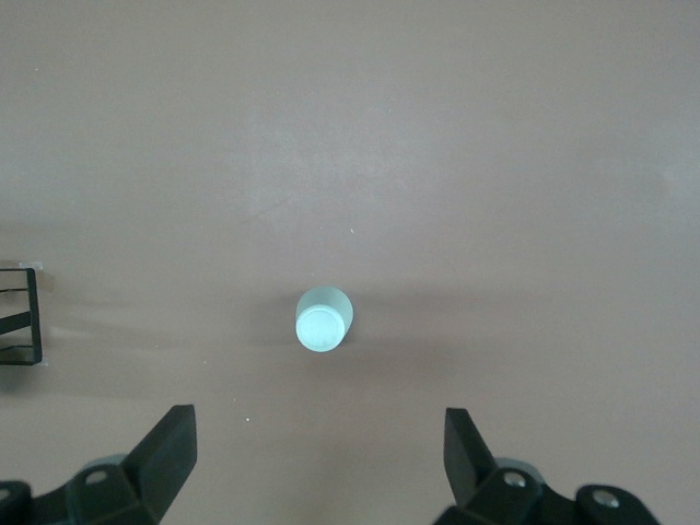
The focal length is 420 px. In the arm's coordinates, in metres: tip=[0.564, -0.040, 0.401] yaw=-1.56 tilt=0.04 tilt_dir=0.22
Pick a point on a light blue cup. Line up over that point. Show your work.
Light blue cup: pixel (324, 308)
Spot straight below the gripper: (344, 285)
Error right in the image ≈ -0.021 m
Error up in the image ≈ -0.016 m
Image right, in the arm's axes = (cos(yaw), sin(yaw)) = (cos(-1.56), sin(-1.56)) = (0.011, -1.000)
Image up, in the arm's axes = (-sin(yaw), cos(yaw)) = (1.000, 0.011)
Move = error right × image right + error up × image up = -0.021 × (0.011, -1.000) + (-0.016) × (1.000, 0.011) = (-0.016, 0.021) m
Goal = tip + move = (0.564, -0.040) + (-0.016, 0.021) = (0.548, -0.019) m
Length of the move = √((-0.016)² + 0.021²) = 0.026 m
Lined up already (within 0.02 m)? 0.026 ≥ 0.02, so no
